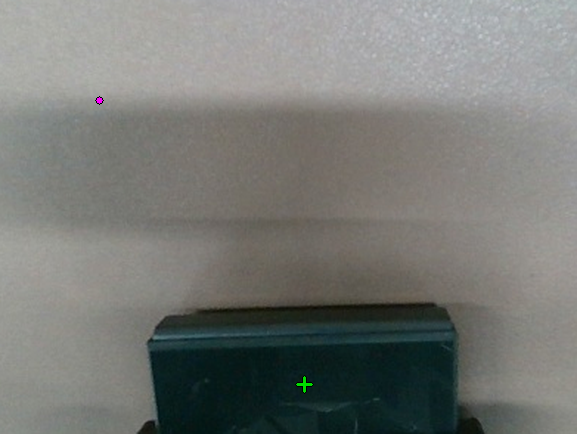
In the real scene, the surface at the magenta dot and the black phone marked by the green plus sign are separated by 8.1 cm, point to point.
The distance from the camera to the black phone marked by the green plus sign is 13.1 cm.
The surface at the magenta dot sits 13.9 cm from the camera.
